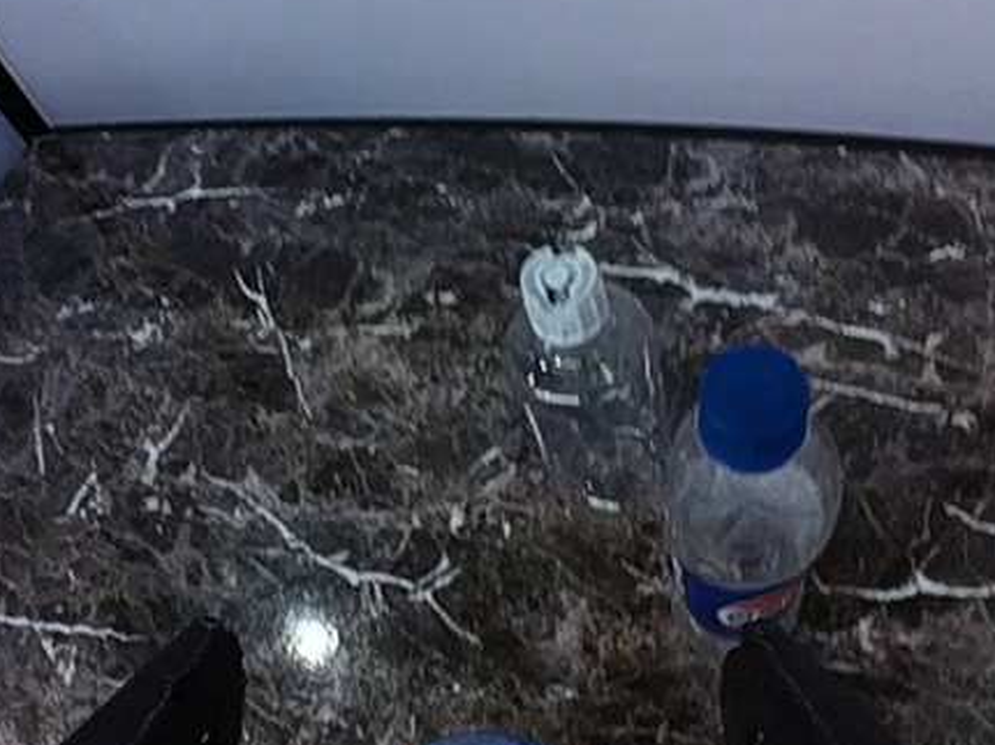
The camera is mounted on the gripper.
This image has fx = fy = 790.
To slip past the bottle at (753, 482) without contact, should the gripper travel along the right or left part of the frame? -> Left.
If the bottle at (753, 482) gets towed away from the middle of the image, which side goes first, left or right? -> Right.
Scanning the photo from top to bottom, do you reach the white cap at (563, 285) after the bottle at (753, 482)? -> No.
